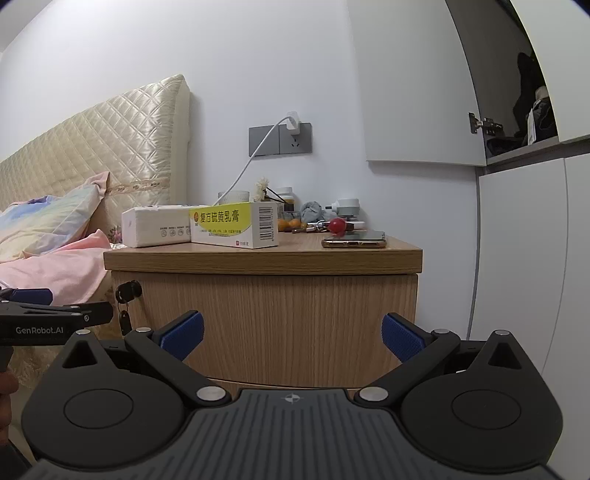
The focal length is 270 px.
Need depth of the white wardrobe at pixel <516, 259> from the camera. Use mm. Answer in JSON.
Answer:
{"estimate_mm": 458}
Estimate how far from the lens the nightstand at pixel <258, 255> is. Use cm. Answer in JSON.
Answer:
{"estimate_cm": 28.1}
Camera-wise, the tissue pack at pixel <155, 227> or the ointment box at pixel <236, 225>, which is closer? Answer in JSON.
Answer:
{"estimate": "ointment box"}
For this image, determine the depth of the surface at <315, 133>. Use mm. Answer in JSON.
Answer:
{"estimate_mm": 689}
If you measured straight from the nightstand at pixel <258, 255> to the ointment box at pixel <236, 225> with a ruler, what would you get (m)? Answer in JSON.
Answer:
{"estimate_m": 0.054}
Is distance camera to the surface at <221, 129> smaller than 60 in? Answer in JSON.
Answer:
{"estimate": true}
